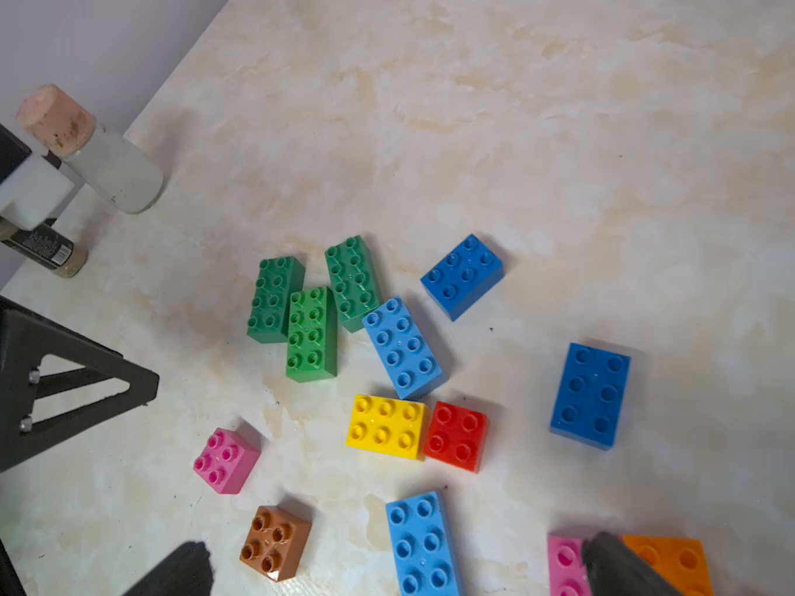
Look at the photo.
If a banner gradually covered the image from the top down, which of the brown square brick located at [277, 536] or the green end brick located at [280, 271] would be hidden first?

the green end brick

Would you be wrong to say the brown square brick located at [277, 536] is in neither the centre nor the right of the picture?

no

